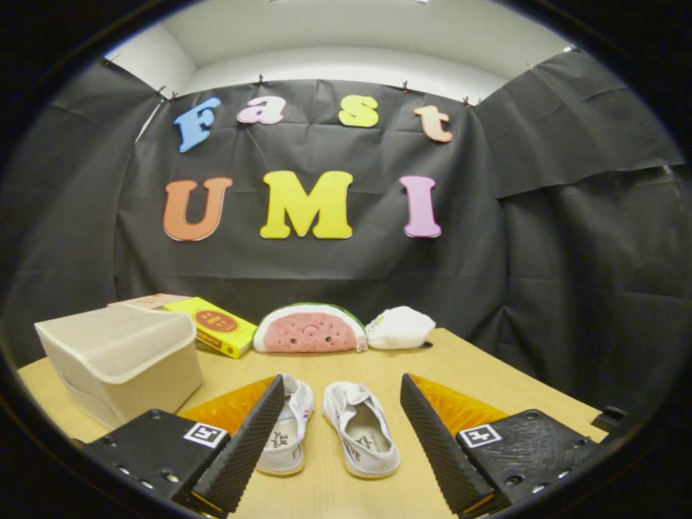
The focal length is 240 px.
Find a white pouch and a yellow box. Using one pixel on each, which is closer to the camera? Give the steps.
White pouch: pixel (400, 328), depth ≈ 60.9 cm
Yellow box: pixel (213, 325), depth ≈ 55.3 cm
Depths: 55.3 < 60.9
Answer: yellow box
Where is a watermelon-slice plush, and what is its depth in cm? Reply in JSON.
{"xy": [309, 330], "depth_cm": 58.0}
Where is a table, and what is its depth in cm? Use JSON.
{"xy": [509, 385], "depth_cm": 36.5}
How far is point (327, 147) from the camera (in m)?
0.918
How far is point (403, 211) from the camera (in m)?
0.939
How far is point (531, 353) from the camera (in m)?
0.712
